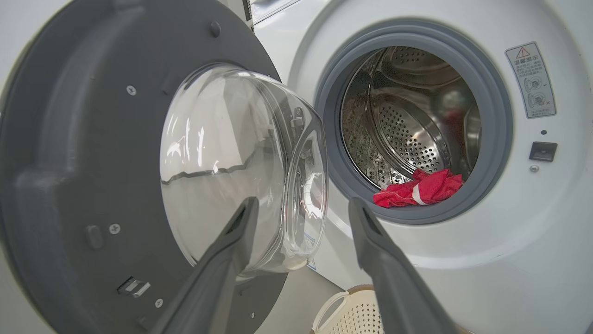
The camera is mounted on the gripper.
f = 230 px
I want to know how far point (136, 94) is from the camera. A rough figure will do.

approximately 18 cm

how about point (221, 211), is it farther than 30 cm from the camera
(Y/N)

N

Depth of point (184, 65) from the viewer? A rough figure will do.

approximately 22 cm

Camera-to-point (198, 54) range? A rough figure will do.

approximately 24 cm

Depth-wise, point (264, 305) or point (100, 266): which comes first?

point (100, 266)

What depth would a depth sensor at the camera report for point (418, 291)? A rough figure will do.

approximately 6 cm

